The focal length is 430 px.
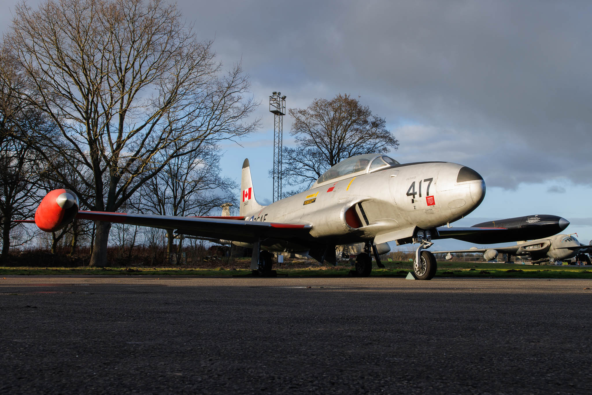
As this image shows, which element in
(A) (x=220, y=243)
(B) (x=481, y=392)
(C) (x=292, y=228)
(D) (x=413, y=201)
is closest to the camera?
(B) (x=481, y=392)

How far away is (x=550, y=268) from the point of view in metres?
20.8

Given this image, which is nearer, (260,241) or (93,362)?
(93,362)

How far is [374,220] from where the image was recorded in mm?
10047

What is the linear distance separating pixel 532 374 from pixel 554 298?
11.6ft

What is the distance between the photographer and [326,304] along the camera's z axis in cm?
348

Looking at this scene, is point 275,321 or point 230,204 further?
point 230,204

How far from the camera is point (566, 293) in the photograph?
4.90 meters

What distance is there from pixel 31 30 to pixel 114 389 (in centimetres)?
2196

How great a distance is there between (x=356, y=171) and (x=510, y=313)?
27.2ft

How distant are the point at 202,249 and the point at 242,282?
60.0 ft

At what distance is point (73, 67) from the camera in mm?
19281

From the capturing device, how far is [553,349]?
5.59 feet

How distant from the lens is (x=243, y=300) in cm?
381

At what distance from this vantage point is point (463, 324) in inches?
95.2

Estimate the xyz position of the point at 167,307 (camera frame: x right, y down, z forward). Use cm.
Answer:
(-94, 81, 318)

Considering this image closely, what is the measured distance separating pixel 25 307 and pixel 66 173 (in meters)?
24.1

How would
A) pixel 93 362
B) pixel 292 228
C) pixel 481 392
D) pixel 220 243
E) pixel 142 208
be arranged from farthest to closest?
pixel 142 208
pixel 220 243
pixel 292 228
pixel 93 362
pixel 481 392

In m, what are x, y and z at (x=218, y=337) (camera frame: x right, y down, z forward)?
(-0.34, 0.63, 1.94)

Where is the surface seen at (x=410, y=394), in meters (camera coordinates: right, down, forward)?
(0.29, 0.50, 1.11)

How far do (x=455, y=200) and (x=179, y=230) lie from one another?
7.64 meters

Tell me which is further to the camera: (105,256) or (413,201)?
(105,256)

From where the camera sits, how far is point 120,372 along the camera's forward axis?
1.31 meters
